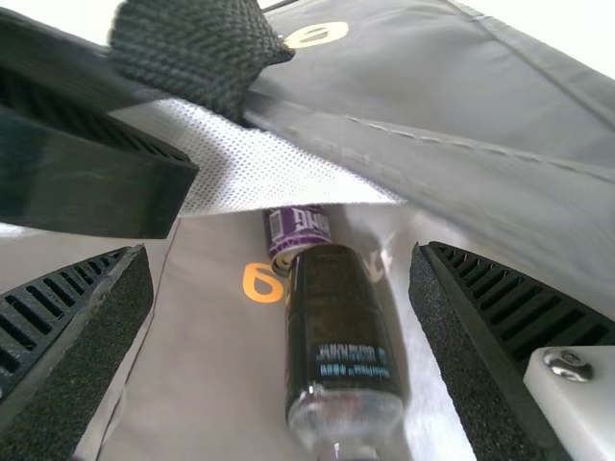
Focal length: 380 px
> depth of pixel 286,233
(in cm) Digits only.
31.1
> depth of pixel 45,121
(in cm) Digits only.
7.5
> depth of pixel 14,206
(in cm) Digits only.
7.8
> depth of pixel 86,218
(in cm) Digits only.
8.7
> depth of pixel 491,324
(in cm) Digits only.
7.7
> depth of pixel 200,299
(in cm) Digits only.
29.5
> Need depth of pixel 68,424 from the camera. (in cm) Digits only.
7.2
> I want to know how far pixel 491,324 is from pixel 45,121. (in cm) Digits only.
9.9
